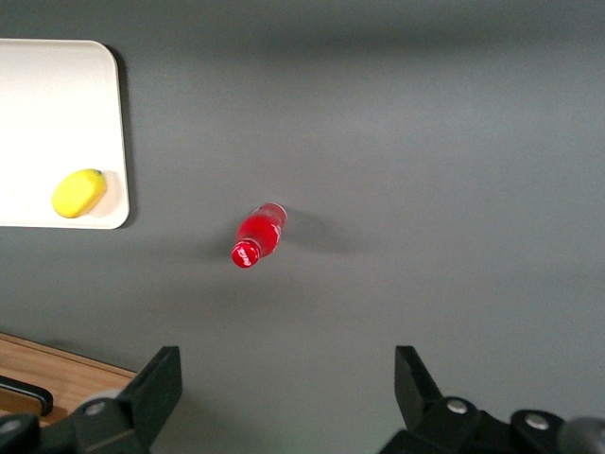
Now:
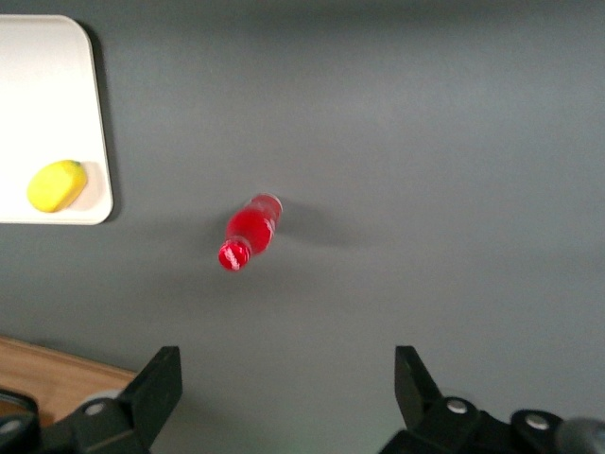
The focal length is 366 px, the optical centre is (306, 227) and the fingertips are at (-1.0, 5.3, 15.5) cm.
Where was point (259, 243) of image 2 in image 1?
[267, 245]
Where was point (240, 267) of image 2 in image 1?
[251, 265]
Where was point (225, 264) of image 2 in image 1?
[237, 262]
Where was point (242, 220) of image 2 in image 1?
[252, 224]
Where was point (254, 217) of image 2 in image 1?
[263, 221]
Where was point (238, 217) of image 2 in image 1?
[248, 221]
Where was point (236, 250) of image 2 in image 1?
[248, 249]
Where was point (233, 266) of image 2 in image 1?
[246, 263]
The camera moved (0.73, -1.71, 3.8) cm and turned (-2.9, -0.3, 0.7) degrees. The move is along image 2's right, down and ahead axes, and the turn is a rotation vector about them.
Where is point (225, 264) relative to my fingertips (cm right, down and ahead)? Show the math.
Match in image 1: (237, 262)
Lens distortion: small
Corrected for the turn = (237, 262) rotated by (2.9, 0.3, -0.7) degrees = (240, 244)
Shift in y = 244 − 264 = -20 px
Pixels from centre = 244 − 227 = 17 px
Depth = (focal length × move down − pixels from centre × move ahead) / shift = (366 × (-1.71) − 17 × 3.8) / (-20) = (-625.86 − 64.6) / (-20) = -690.46 / (-20) = 34.5 cm
Right of the camera = (x − centre x) × depth / focal length = (225 − 306) × 34.5 / 366 = -7.6 cm
Down from the camera = (y − centre y) × depth / focal length = (264 − 227) × 34.5 / 366 = 3.5 cm
From the fingertips = (right, down, depth) − fingertips = (-7.6, 3.5, 34.5) − (-1.0, 5.3, 15.5) = (-6.6, -1.8, 19.0) cm
Is that point where the fingertips would close? no
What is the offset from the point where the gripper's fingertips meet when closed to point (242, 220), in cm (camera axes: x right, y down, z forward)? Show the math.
Match in image 1: (252, 224)
Lens distortion: small
Corrected for the turn = (252, 224) rotated by (2.9, 0.3, -0.7) degrees = (254, 206)
Shift in y = 206 − 220 = -14 px
Pixels from centre = 206 − 227 = -21 px
Depth = (focal length × move down − pixels from centre × move ahead) / shift = (366 × (-1.71) − (-21) × 3.8) / (-14) = (-625.86 − (-79.8)) / (-14) = -546.06 / (-14) = 39.0 cm
Right of the camera = (x − centre x) × depth / focal length = (242 − 306) × 39.0 / 366 = -6.8 cm
Down from the camera = (y − centre y) × depth / focal length = (220 − 227) × 39.0 / 366 = -0.7 cm
From the fingertips = (right, down, depth) − fingertips = (-6.8, -0.7, 39.0) − (-1.0, 5.3, 15.5) = (-5.8, -6.0, 23.5) cm
Is that point where the fingertips would close? no
